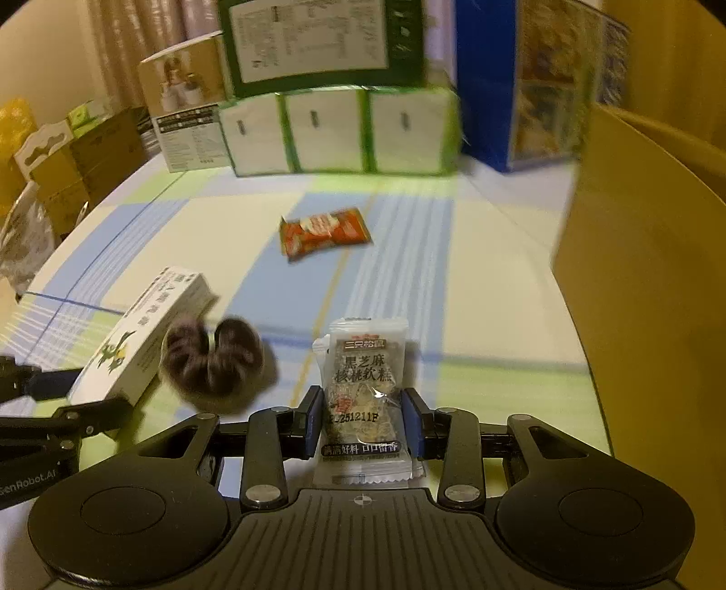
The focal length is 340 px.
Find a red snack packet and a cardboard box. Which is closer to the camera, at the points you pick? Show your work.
Red snack packet: pixel (303, 236), depth ≈ 24.7 cm
Cardboard box: pixel (89, 166), depth ≈ 74.7 cm
Compare the depths: 24.7 < 74.7
Closer to the camera: red snack packet
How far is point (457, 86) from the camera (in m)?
0.31
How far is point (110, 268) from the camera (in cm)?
27.7
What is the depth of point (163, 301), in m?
0.20
